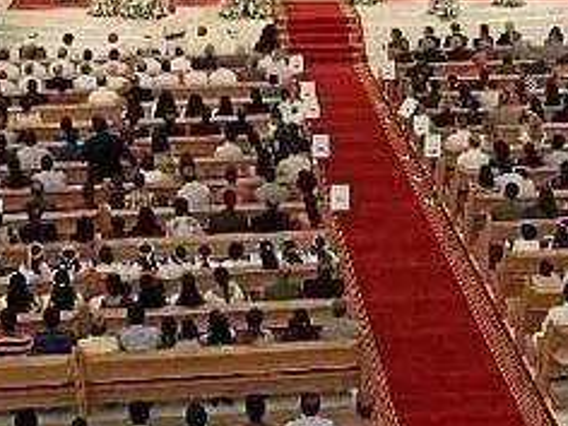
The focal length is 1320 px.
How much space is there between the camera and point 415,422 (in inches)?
372

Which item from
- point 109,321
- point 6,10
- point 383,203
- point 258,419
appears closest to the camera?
point 258,419

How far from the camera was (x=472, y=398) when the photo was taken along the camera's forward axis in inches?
383

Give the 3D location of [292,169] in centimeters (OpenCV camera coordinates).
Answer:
(9, -43, 1297)

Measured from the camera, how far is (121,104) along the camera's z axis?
15.2 m

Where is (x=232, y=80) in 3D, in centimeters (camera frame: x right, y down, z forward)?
(-62, -161, 1617)

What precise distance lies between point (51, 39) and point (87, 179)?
8763mm

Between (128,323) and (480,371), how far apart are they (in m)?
2.70

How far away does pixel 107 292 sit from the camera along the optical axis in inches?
405

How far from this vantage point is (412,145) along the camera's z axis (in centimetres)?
1502

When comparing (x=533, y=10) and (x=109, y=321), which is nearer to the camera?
(x=109, y=321)

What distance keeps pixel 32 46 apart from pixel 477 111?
6.71 m

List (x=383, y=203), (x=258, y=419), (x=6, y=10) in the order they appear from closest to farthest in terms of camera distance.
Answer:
(x=258, y=419) → (x=383, y=203) → (x=6, y=10)

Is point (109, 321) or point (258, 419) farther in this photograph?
point (109, 321)

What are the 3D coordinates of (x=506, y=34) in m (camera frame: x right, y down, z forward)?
(3.06, -2.45, 17.93)

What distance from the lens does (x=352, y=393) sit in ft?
31.3

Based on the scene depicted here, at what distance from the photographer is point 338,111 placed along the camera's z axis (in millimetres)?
16759

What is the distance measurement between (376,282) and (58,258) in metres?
2.78

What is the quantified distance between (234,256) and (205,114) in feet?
12.4

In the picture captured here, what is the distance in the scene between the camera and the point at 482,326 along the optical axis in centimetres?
1081

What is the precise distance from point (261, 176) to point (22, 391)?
4.26 metres

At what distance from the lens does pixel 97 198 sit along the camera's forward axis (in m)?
12.4
